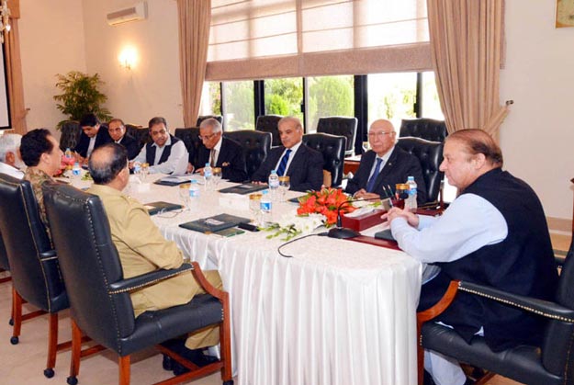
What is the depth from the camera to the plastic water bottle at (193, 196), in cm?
382.6
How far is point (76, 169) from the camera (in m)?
5.117
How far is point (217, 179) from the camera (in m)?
4.301
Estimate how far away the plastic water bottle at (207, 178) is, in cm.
430.1
